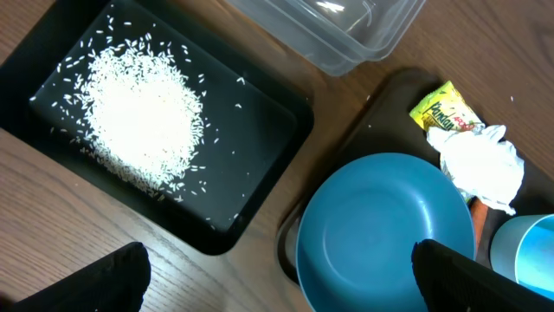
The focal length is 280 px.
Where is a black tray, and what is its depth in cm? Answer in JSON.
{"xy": [262, 130], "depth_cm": 32.5}
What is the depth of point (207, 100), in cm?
31.7
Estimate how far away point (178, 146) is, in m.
0.311
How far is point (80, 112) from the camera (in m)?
0.298
